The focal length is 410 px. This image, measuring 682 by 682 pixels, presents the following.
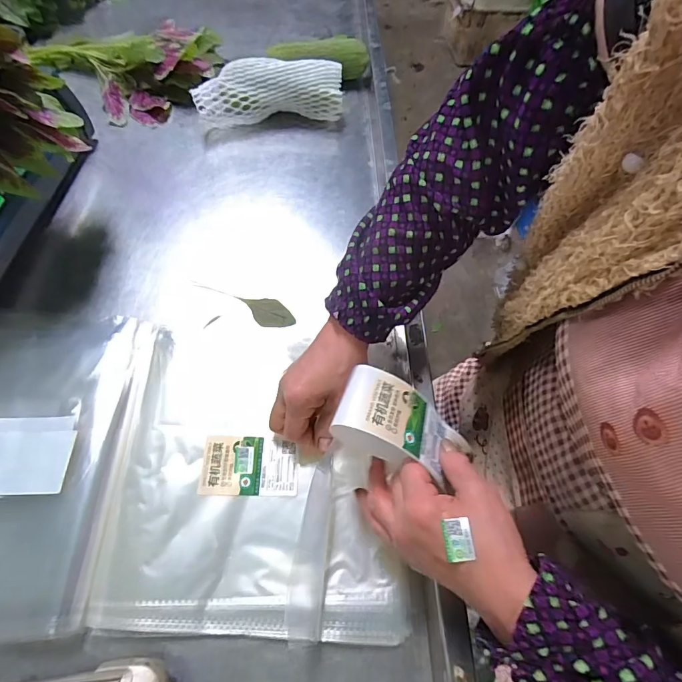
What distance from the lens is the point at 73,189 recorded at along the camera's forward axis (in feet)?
1.84

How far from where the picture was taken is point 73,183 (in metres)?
0.57

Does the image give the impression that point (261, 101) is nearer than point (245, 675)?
No

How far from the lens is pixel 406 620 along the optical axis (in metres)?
0.34

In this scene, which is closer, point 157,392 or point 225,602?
point 225,602

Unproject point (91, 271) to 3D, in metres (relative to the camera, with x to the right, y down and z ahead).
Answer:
(-0.298, -0.083, 0.487)

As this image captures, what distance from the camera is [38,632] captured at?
308 mm

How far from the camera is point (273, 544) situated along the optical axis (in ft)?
1.17

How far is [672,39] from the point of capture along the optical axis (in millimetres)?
165

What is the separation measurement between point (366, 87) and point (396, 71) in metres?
1.67

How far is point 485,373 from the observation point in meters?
0.52

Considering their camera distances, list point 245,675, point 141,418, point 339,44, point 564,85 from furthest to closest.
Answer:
point 339,44
point 141,418
point 245,675
point 564,85

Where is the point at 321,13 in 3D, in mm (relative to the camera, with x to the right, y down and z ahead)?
(-40, -669, 835)

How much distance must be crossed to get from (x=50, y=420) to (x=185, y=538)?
17.5cm

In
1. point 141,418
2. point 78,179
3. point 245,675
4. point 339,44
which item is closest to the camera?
point 245,675

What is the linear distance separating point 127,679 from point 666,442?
1.205 feet

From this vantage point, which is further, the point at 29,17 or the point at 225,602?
the point at 29,17

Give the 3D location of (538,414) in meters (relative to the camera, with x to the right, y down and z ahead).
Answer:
(0.174, 0.065, 0.360)

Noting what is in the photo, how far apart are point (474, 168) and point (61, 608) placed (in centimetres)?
45.9

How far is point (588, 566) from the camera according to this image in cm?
33.7

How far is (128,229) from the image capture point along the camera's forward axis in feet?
1.75

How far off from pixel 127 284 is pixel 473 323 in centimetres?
115.2

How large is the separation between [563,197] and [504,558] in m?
0.23
